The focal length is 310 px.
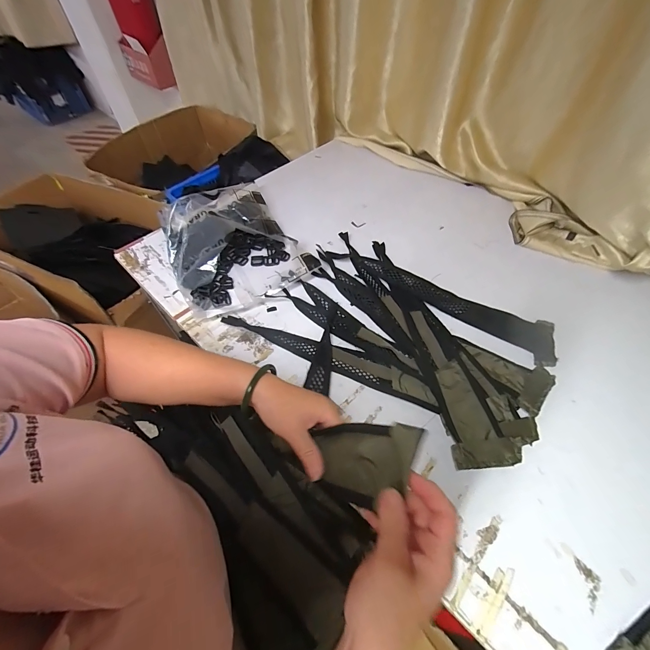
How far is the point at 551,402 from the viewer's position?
0.50 meters

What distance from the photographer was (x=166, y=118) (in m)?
1.45

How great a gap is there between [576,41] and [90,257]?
1442mm

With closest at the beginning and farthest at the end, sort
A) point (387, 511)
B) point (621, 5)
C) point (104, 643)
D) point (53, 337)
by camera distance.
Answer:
point (104, 643) → point (387, 511) → point (53, 337) → point (621, 5)

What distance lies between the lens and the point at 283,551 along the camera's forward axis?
0.37 m

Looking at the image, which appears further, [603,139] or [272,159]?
[272,159]

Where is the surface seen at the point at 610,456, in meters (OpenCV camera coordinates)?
(0.417, 0.192, 0.458)

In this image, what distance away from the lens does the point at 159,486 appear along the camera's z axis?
1.009ft

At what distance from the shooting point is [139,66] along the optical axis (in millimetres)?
1478

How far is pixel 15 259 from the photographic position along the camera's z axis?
2.925 feet

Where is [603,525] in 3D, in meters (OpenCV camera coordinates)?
(0.363, 0.262, 0.409)

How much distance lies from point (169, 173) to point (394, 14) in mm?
1112

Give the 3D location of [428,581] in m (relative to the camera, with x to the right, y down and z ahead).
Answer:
(0.076, 0.189, 0.231)

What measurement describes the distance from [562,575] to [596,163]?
67.5 cm

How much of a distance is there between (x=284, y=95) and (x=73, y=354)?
1.16 metres

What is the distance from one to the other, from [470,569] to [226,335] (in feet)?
1.64

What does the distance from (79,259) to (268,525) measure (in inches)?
46.76

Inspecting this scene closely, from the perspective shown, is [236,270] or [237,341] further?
[236,270]

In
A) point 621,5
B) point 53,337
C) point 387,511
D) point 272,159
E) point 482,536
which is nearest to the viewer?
point 387,511

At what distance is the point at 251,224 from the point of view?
0.70 metres

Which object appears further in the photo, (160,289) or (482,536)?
(160,289)

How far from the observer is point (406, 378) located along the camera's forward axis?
1.703 ft

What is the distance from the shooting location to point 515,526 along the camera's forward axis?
1.350 ft
